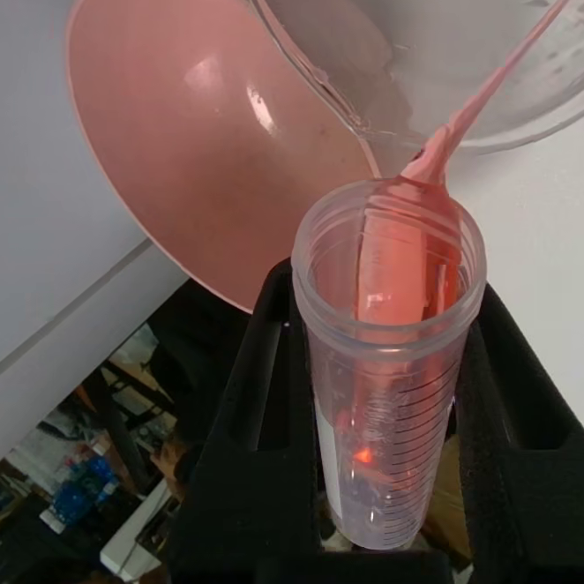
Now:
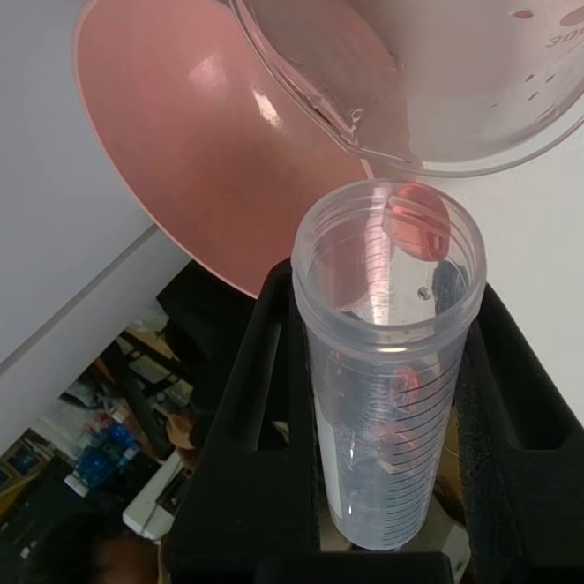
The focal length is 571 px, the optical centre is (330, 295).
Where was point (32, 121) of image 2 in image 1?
[20, 126]
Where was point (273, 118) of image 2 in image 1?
[270, 127]
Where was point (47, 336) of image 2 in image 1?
[26, 355]
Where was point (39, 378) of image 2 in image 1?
[16, 400]
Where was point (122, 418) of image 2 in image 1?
[103, 451]
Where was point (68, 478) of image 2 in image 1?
[44, 513]
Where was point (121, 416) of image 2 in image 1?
[102, 449]
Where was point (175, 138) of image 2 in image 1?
[168, 144]
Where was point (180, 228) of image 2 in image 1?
[171, 238]
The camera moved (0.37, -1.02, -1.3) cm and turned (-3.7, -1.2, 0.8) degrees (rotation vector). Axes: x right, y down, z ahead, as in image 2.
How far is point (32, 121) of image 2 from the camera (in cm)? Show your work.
Match in image 1: (20, 126)
Lens distortion: small
With the camera's turn undone = (20, 126) rotated by (3.7, 1.2, -0.8) degrees = (26, 92)
Shift in y = 92 - 121 = -29 px
Pixels from centre = 92 - 295 = -203 px
Depth = (focal length × move down - pixels from centre × move ahead) / shift = (571 × (-1.02) - (-203) × (-1.3)) / (-29) = (-582.42 - 263.9) / (-29) = -846.32 / (-29) = 29.2 cm
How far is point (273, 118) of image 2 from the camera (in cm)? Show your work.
Match in image 1: (270, 127)
Lens distortion: small
With the camera's turn undone = (270, 127) rotated by (3.7, 1.2, -0.8) degrees = (278, 87)
Shift in y = 87 - 118 = -31 px
Pixels from centre = 87 - 295 = -208 px
Depth = (focal length × move down - pixels from centre × move ahead) / shift = (571 × (-1.02) - (-208) × (-1.3)) / (-31) = (-582.42 - 270.4) / (-31) = -852.82 / (-31) = 27.5 cm
